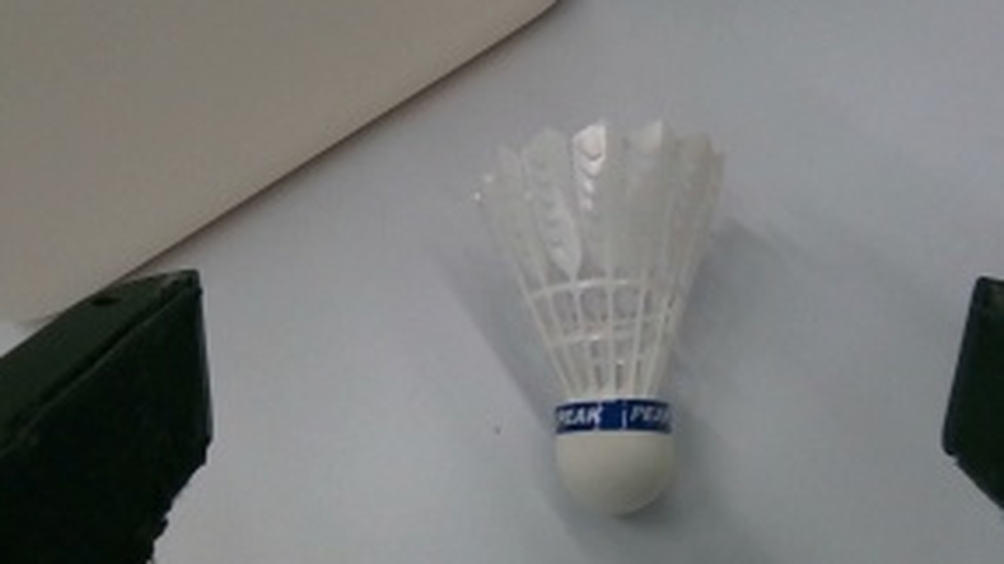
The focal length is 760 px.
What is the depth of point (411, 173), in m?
0.248
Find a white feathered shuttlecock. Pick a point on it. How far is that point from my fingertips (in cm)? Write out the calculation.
Where the fingertips would meet: at (559, 282), depth ≈ 11.2 cm
White feathered shuttlecock: at (606, 327), depth ≈ 16.9 cm
Ahead = object depth − fingertip depth = 16.9 − 11.2 = 5.7 cm
Right of the fingertips ≈ 1.5 cm
Down from the fingertips ≈ 1.3 cm
Total distance = √(ahead² + right² + down²) = √(5.7² + 1.5² + 1.3²) = 6.0 cm
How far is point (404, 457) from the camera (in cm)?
19.4
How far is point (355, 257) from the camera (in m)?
0.234
